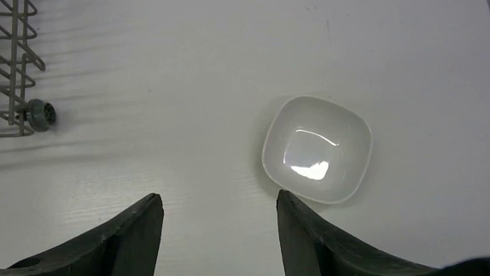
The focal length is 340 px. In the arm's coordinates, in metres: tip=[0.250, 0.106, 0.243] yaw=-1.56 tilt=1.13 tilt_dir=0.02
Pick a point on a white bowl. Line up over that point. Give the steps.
White bowl: at (317, 145)
Spot straight below the gripper: (233, 227)
Gap right in the image ~ 0.096 m
Gap up in the image ~ 0.089 m
Image right, in the arm's axes = (cos(yaw), sin(yaw)) = (cos(-1.56), sin(-1.56)) = (0.011, -1.000)
Image up, in the arm's axes = (-sin(yaw), cos(yaw)) = (1.000, 0.011)
Move = gap right * image right + gap up * image up = 0.096 * (0.011, -1.000) + 0.089 * (1.000, 0.011) = (0.090, -0.095) m
New position = tip + move = (0.250, 0.106) + (0.090, -0.095) = (0.340, 0.011) m
Distance to move = sqrt(0.090**2 + (-0.095)**2) = 0.131 m
Already lined up (within 0.02 m)? 0.131 >= 0.02, so no
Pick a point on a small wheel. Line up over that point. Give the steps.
Small wheel: at (40, 114)
Spot straight below the gripper: (233, 227)
Gap right in the image ~ -0.200 m
Gap up in the image ~ 0.115 m
Image right, in the arm's axes = (cos(yaw), sin(yaw)) = (cos(-1.56), sin(-1.56)) = (0.011, -1.000)
Image up, in the arm's axes = (-sin(yaw), cos(yaw)) = (1.000, 0.011)
Move = gap right * image right + gap up * image up = -0.200 * (0.011, -1.000) + 0.115 * (1.000, 0.011) = (0.113, 0.201) m
New position = tip + move = (0.250, 0.106) + (0.113, 0.201) = (0.363, 0.307) m
Distance to move = sqrt(0.113**2 + 0.201**2) = 0.231 m
Already lined up (within 0.02 m)? 0.231 >= 0.02, so no
